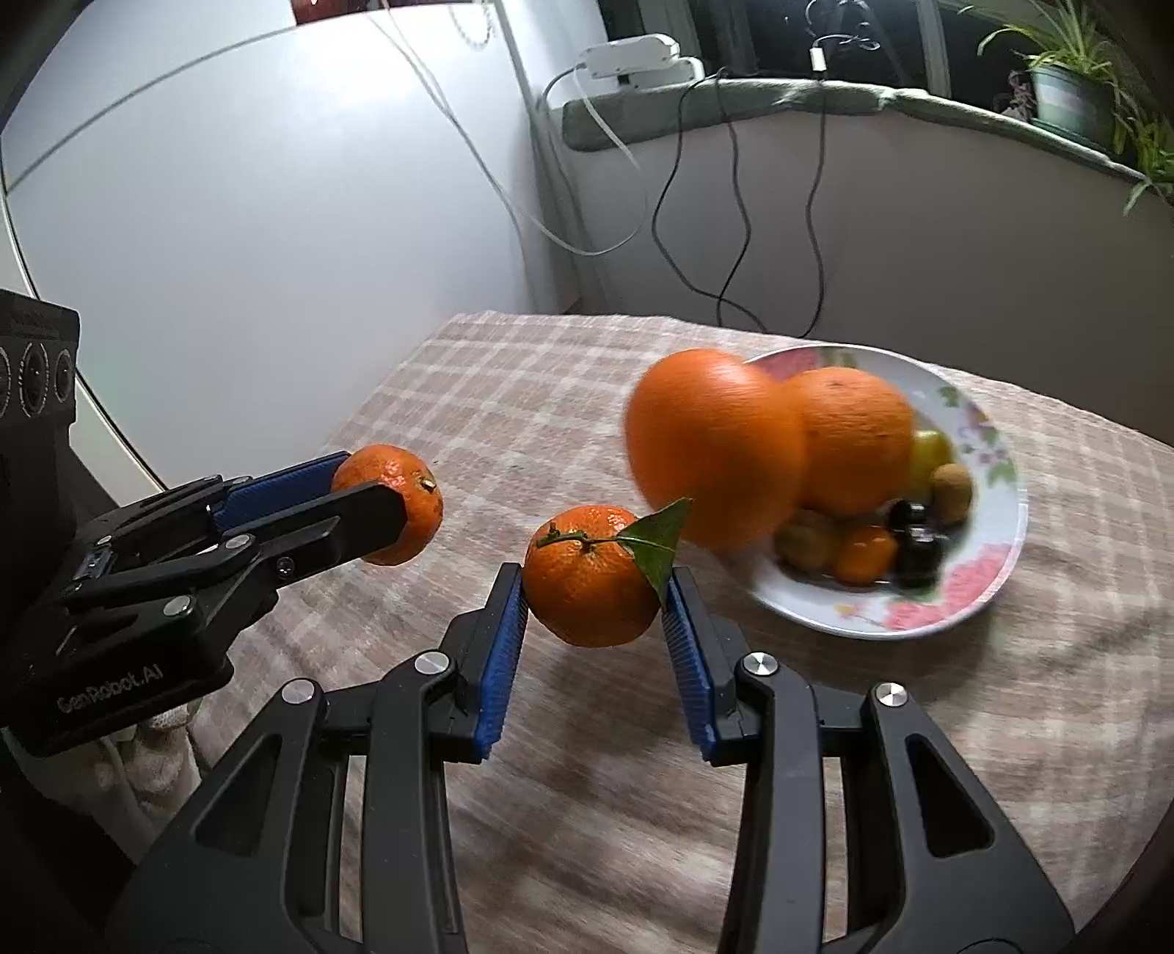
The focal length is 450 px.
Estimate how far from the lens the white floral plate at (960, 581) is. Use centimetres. From where the picture was taken, the white floral plate at (960, 581) is about 13.3 centimetres away.
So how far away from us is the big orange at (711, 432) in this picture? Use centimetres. From the lens, the big orange at (711, 432) is about 13.5 centimetres away.
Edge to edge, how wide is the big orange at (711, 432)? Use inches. The big orange at (711, 432) is roughly 2.3 inches across.
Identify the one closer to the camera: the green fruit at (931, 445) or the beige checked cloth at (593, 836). Of the green fruit at (931, 445) and the beige checked cloth at (593, 836), the one in front from the camera's view is the beige checked cloth.
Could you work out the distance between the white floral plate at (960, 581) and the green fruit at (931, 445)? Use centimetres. The white floral plate at (960, 581) and the green fruit at (931, 445) sit about 6.9 centimetres from each other.
